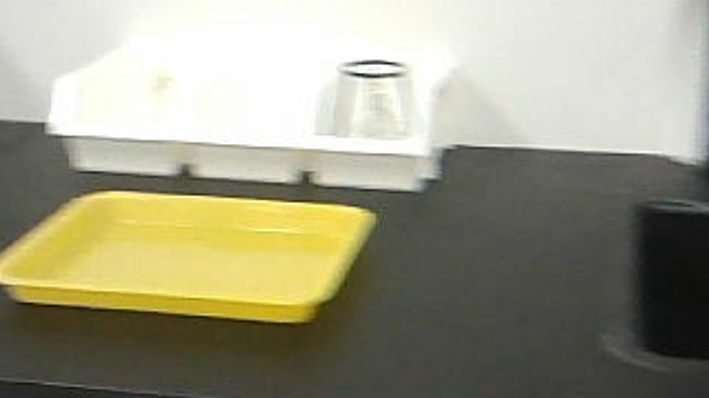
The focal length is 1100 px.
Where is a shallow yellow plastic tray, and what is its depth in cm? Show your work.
Location: (243, 259)
Edge pixels: (11, 245), (351, 265)
Span in the image = √((351 - 11)² + (265 - 245)²) = 341 px
Physical span ≈ 33.9 cm
Distance from the camera = focal length × physical span / span in the image = 1100 × 33.9 / 341 = 109.4 cm
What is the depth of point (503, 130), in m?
1.509
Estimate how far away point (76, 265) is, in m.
1.138
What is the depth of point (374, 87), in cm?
137.3
